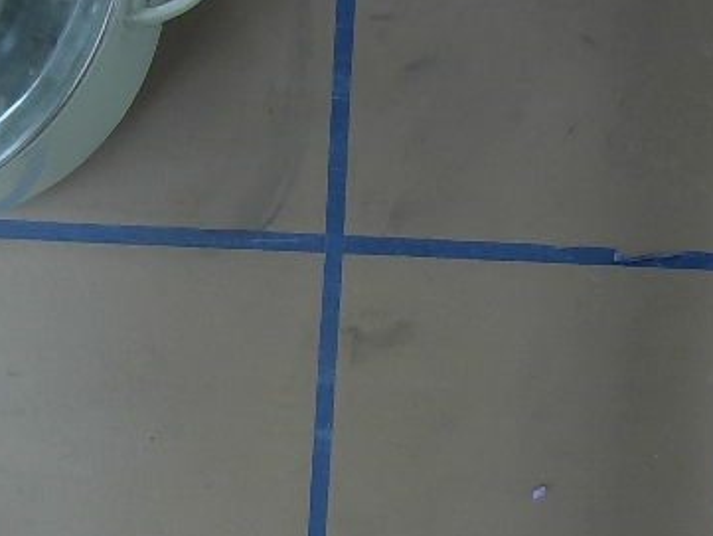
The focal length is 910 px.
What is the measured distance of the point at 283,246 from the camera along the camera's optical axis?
19.07 inches

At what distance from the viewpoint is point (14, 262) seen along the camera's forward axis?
470 millimetres

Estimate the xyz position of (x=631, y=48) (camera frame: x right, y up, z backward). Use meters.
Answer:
(0.146, 0.117, -0.493)

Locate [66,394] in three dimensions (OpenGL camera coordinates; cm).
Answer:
(-15.5, -6.8, -48.0)

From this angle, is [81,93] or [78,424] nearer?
[81,93]

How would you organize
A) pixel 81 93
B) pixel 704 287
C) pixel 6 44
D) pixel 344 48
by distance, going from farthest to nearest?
pixel 704 287 > pixel 344 48 > pixel 6 44 > pixel 81 93

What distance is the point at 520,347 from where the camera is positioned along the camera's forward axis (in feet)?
1.655

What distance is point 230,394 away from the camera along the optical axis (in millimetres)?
490

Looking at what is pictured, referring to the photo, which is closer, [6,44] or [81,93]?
[81,93]

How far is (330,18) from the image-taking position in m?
0.474

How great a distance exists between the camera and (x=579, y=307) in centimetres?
50.6

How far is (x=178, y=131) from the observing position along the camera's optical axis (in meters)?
0.471

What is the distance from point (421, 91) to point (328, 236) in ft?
0.297

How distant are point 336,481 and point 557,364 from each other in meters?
0.137

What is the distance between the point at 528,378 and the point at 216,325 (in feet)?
0.567

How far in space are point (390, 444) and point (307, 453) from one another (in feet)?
0.150

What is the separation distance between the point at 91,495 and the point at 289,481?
4.21 inches

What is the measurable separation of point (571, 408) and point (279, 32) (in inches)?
10.15

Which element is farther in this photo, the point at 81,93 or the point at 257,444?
the point at 257,444

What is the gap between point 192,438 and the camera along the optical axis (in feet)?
1.609

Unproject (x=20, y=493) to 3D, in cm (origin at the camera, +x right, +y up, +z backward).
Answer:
(-18.1, -12.1, -48.4)

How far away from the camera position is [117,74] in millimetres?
385

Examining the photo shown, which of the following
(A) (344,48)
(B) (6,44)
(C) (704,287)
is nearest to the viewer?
(B) (6,44)
